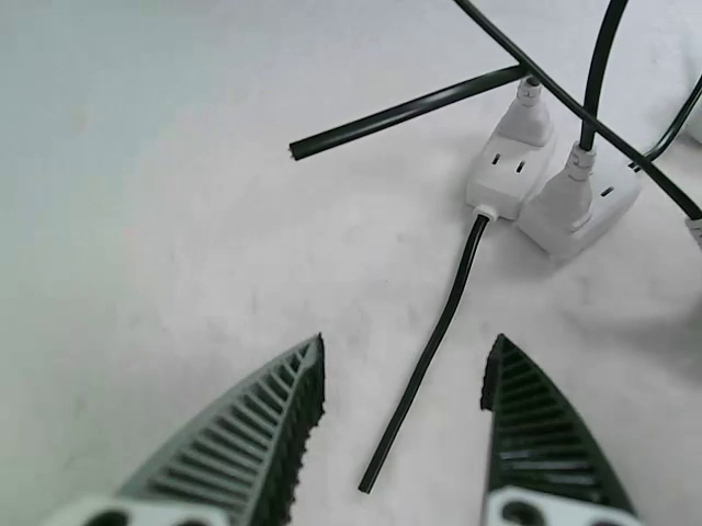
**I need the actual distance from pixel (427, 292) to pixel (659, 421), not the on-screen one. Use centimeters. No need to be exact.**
Best guess: 11 cm.

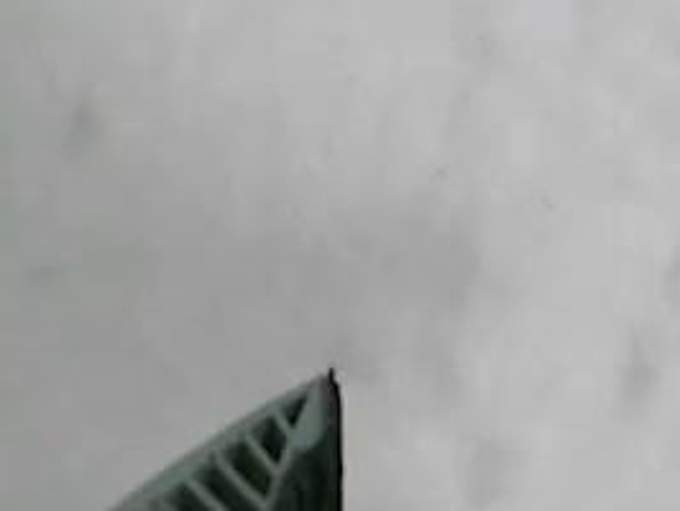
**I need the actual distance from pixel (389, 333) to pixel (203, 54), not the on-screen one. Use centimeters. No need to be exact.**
Best guess: 6 cm.

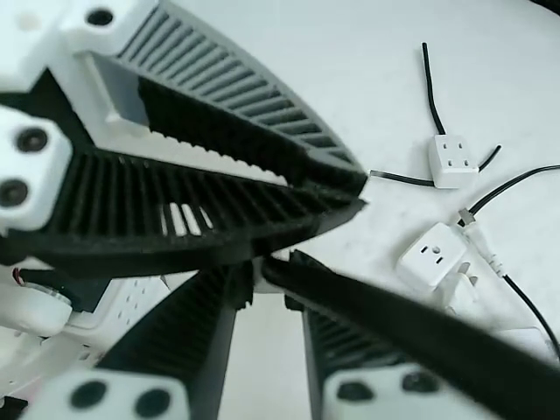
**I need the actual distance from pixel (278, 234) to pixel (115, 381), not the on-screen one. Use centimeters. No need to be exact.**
Best guess: 4 cm.

